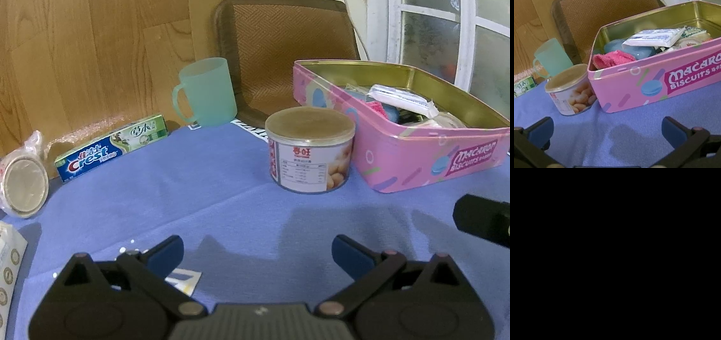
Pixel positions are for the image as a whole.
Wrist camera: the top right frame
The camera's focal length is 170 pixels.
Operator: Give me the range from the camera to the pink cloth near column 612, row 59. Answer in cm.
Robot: The depth is 29.1 cm.
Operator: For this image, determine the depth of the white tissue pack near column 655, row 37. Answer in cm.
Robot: Looks like 29.7 cm.
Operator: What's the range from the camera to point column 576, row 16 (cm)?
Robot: About 49.5 cm.
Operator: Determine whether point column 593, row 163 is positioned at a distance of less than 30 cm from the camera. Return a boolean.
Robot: true
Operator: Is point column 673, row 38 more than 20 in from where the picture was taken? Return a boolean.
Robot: false
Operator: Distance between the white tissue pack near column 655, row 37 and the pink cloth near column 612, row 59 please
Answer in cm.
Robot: Around 8.7 cm.
